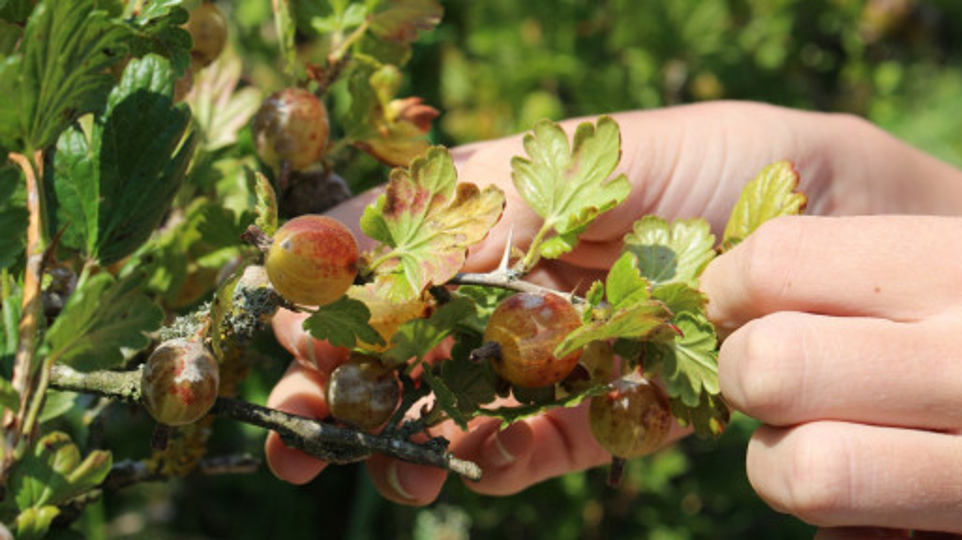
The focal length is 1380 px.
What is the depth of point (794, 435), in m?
0.260
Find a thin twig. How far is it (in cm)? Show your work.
Position in the image: (284, 426)
Opposite edges: (51, 374), (479, 471)
Size in the image = √((479 − 51)² + (471 − 374)²) = 439 px
Physical size ≈ 8.1 cm
Depth = focal length × physical size ÷ size in the image = 1380 × 8.1 ÷ 439 = 25.5 cm
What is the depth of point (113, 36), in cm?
23.5
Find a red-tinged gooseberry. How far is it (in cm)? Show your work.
Position in the image: (531, 338)
Opposite edges: (527, 387), (537, 295)
Size in the image = √((537 − 527)² + (387 − 295)²) = 93 px
Physical size ≈ 1.7 cm
Depth = focal length × physical size ÷ size in the image = 1380 × 1.7 ÷ 93 = 25.2 cm
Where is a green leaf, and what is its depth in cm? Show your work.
Position in the image: (122, 165)
Opposite edges: (87, 254), (167, 62)
Size in the image = √((167 − 87)² + (254 − 62)²) = 208 px
Physical size ≈ 3.7 cm
Depth = focal length × physical size ÷ size in the image = 1380 × 3.7 ÷ 208 = 24.5 cm
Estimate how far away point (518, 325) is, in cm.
25.4
